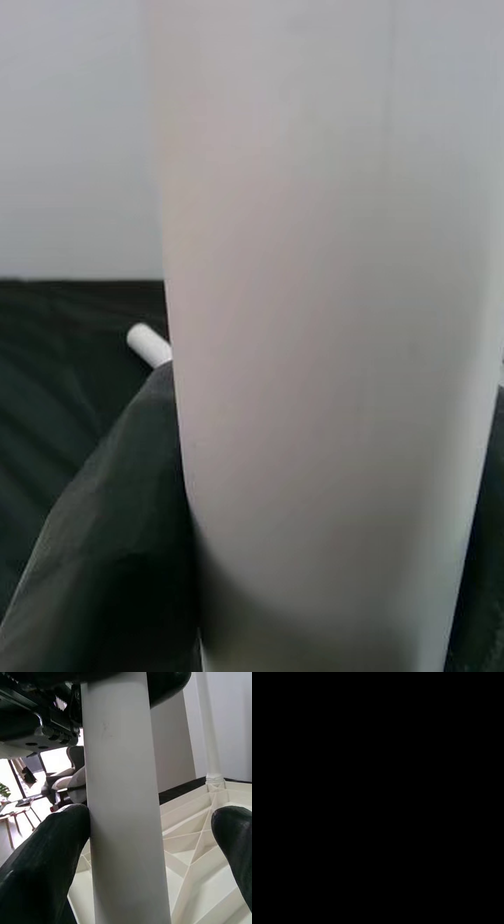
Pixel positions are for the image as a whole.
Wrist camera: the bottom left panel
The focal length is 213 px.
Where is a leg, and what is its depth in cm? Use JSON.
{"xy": [124, 804], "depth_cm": 8.7}
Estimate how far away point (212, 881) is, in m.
0.280
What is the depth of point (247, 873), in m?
0.073
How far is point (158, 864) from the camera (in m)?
0.086
